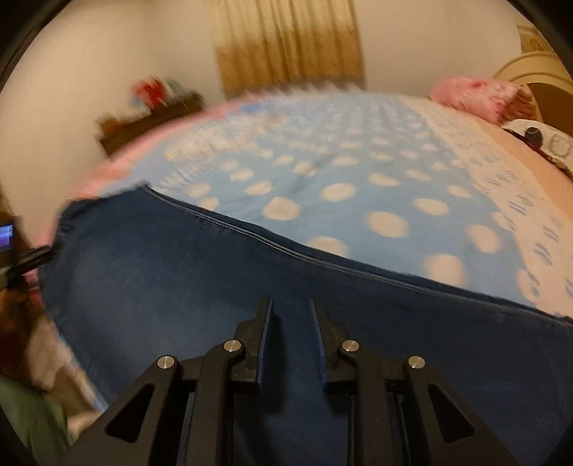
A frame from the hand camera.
(1) Range to point (109, 214)? (in cm)
Solution: around 23.3 cm
(2) How far does the camera sit from point (241, 78)? (in cm)
Solution: around 176.0 cm
(3) Can you measure point (463, 158) to point (109, 214)? (in cm)
Solution: around 51.9 cm
(4) which one closer to camera, point (463, 158) or point (239, 337)?
Solution: point (239, 337)
(5) how much behind point (351, 327) is point (106, 235)
(in cm)
Solution: around 10.1 cm
